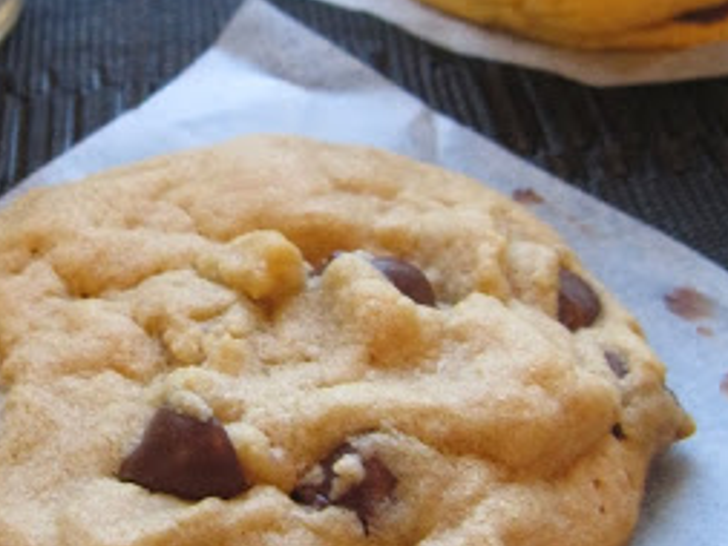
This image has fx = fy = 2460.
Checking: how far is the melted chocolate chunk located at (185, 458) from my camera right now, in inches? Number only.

9.7

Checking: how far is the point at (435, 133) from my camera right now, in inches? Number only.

12.6

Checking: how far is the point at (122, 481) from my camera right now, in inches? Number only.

9.8

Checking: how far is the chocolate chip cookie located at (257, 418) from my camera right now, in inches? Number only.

9.9

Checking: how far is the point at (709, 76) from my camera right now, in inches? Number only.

13.2

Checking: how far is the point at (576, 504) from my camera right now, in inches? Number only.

9.9

